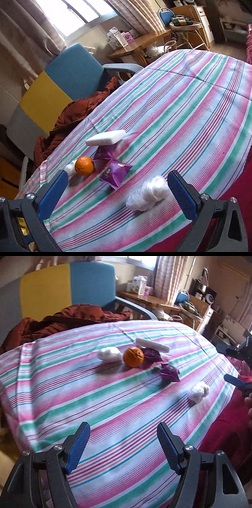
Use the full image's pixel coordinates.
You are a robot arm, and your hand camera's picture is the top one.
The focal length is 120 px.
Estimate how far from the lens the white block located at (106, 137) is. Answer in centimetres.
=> 25.9 cm
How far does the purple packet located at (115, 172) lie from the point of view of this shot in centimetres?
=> 21.2 cm
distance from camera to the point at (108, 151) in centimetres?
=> 26.8 cm
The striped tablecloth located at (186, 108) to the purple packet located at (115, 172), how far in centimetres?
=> 21.2 cm
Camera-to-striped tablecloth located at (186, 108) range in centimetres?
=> 25.6 cm
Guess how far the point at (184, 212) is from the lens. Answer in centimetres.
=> 6.6 cm
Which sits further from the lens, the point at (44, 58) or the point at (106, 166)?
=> the point at (44, 58)
